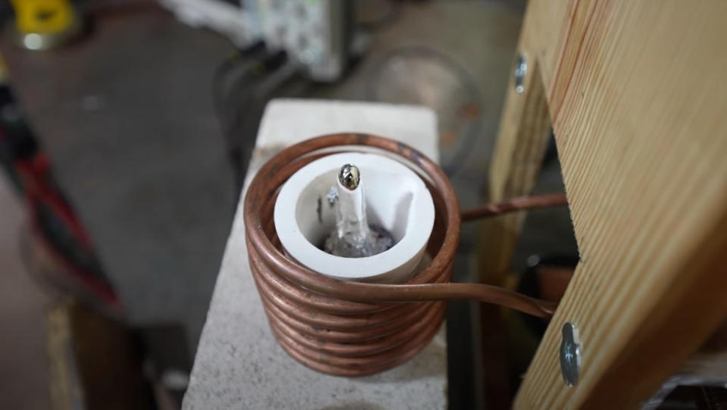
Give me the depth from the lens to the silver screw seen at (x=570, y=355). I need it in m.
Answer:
0.229
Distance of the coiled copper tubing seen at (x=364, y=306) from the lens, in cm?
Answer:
25.2
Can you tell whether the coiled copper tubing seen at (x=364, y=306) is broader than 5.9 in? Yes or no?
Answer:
No.
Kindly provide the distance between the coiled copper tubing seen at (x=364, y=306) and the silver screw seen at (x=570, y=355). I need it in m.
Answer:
0.070
